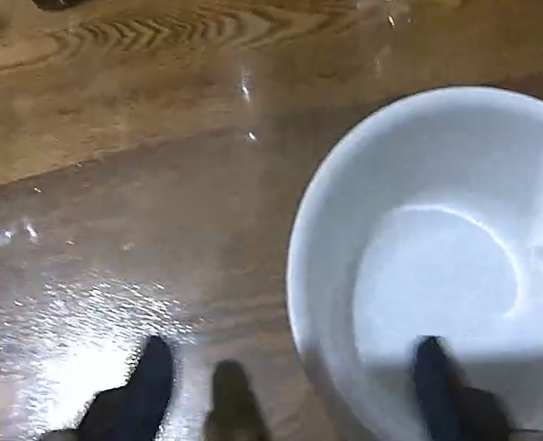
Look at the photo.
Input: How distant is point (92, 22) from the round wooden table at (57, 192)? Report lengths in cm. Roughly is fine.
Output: 9 cm
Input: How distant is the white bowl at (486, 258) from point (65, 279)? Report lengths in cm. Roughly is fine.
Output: 15 cm
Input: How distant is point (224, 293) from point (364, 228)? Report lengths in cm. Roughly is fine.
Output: 5 cm
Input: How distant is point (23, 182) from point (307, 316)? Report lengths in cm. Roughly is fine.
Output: 13 cm
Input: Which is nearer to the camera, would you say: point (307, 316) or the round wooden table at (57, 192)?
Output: Point (307, 316)
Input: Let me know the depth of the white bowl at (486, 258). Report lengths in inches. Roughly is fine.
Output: 6 in
